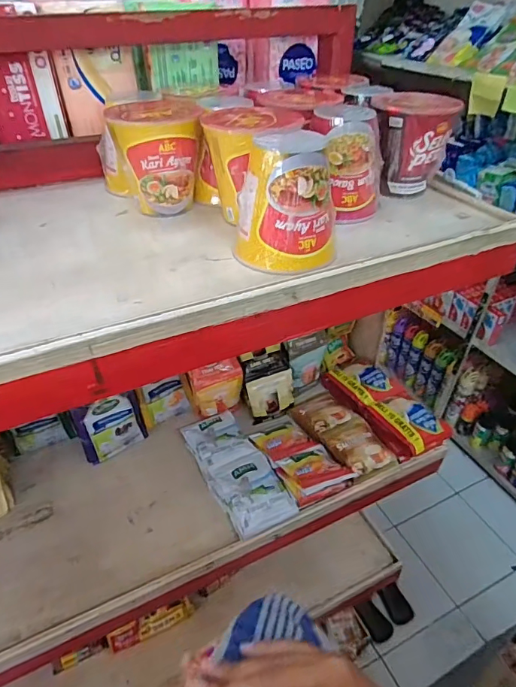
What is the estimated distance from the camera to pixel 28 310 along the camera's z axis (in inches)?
14.96

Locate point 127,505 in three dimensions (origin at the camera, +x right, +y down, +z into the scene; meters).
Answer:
(-0.195, 0.242, 0.676)

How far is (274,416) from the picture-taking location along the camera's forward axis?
0.789m

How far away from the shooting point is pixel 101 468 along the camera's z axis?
0.723 meters

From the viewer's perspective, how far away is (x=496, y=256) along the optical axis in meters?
0.524

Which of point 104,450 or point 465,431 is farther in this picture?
point 465,431

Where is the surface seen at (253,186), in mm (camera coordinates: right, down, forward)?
(-4, -141, 408)

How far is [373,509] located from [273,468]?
1.131 meters

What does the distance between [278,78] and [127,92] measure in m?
0.244

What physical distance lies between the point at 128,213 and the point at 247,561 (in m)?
0.499

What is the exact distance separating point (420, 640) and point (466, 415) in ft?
2.750

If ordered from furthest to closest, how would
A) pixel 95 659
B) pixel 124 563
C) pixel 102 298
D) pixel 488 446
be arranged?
pixel 488 446
pixel 95 659
pixel 124 563
pixel 102 298

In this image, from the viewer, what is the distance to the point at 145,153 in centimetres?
48.4

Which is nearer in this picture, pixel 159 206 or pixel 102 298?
pixel 102 298

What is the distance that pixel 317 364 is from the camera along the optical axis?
83.4 cm

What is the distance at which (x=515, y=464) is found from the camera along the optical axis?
1651mm

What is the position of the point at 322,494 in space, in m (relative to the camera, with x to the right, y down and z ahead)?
(0.093, 0.218, 0.653)

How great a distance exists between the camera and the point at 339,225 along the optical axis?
0.537 meters

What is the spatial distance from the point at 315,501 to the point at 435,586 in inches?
43.06

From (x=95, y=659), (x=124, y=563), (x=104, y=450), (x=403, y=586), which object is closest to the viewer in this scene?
(x=124, y=563)

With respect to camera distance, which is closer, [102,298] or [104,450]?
[102,298]

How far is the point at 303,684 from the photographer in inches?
11.05

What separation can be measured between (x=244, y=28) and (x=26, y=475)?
0.736 m
